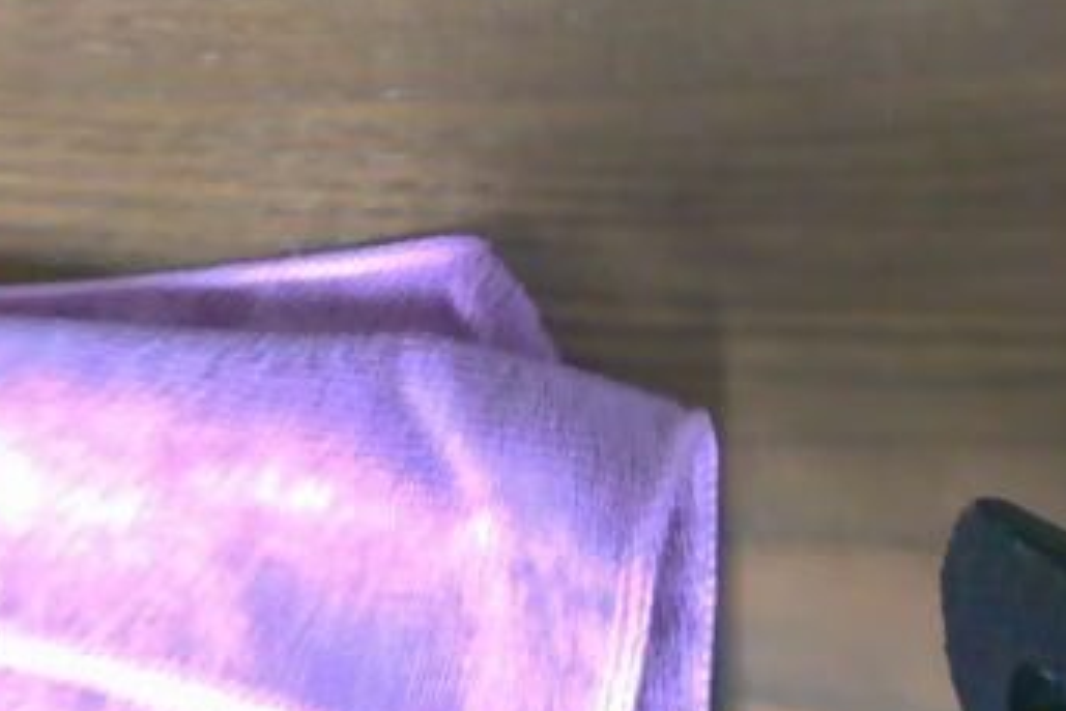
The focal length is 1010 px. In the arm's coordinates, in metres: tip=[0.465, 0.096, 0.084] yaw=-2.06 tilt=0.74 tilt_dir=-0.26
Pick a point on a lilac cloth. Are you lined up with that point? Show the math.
Lilac cloth: pixel (346, 526)
Spot straight below the gripper: (531, 560)
Offset right in the image ~ -0.031 m
Offset up in the image ~ 0.005 m
Image right, in the arm's axes = (cos(yaw), sin(yaw)) = (cos(-2.06), sin(-2.06)) = (-0.470, -0.883)
Image up, in the arm's axes = (-sin(yaw), cos(yaw)) = (0.883, -0.470)
Move = offset right * image right + offset up * image up = -0.031 * (-0.470, -0.883) + 0.005 * (0.883, -0.470) = (0.019, 0.025) m
Goal = tip + move = (0.465, 0.096) + (0.019, 0.025) = (0.484, 0.121) m
Distance to move = sqrt(0.019**2 + 0.025**2) = 0.031 m
Lined up (within 0.02 m)? 0.031 >= 0.02, so no
